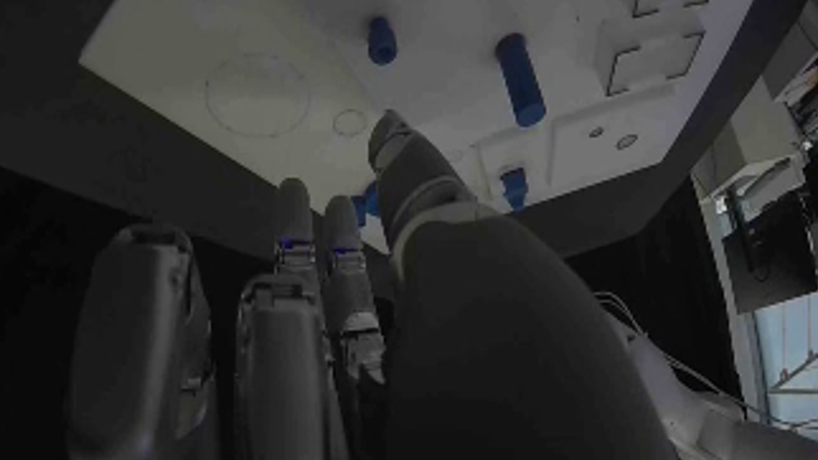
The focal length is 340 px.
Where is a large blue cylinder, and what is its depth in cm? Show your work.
Pixel: (511, 54)
Endpoints: (506, 35), (533, 123)
Size in pixels = sqrt((533 - 506)^2 + (123 - 35)^2) = 92 px
True size: about 4.1 cm
Distance from the camera = focal length * true size / size in pixels = 340 * 4.1 / 92 = 15.2 cm
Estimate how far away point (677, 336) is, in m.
1.09
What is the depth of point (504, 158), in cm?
28.7
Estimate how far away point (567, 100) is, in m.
0.23
